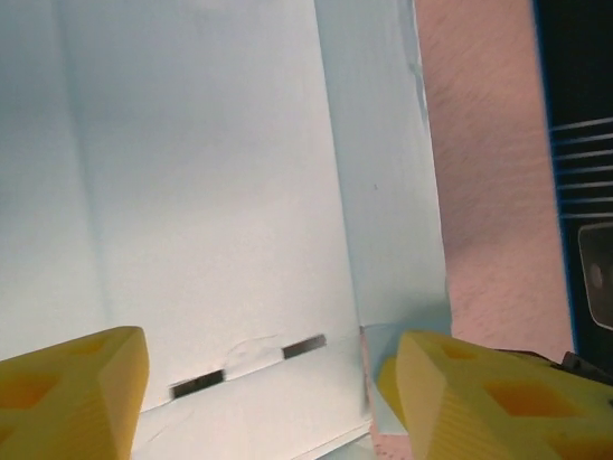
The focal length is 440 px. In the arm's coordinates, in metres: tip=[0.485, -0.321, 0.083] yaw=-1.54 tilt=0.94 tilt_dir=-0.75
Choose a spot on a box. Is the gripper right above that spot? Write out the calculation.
Box: pixel (170, 134)
Spot straight below the gripper: (117, 313)
Error right in the picture ≈ 0.017 m
Error up in the picture ≈ 0.067 m
Picture right, in the arm's axes = (cos(yaw), sin(yaw)) = (cos(-1.54), sin(-1.54)) = (0.031, -1.000)
Picture up, in the arm's axes = (-sin(yaw), cos(yaw)) = (1.000, 0.031)
Move = error right · picture right + error up · picture up = 0.017 · (0.031, -1.000) + 0.067 · (1.000, 0.031) = (0.068, -0.015) m
Goal = tip + move = (0.485, -0.321) + (0.068, -0.015) = (0.553, -0.336) m
Length of the move = √(0.068² + (-0.015)²) = 0.070 m
Lined up (within 0.02 m)? 0.070 ≥ 0.02, so no
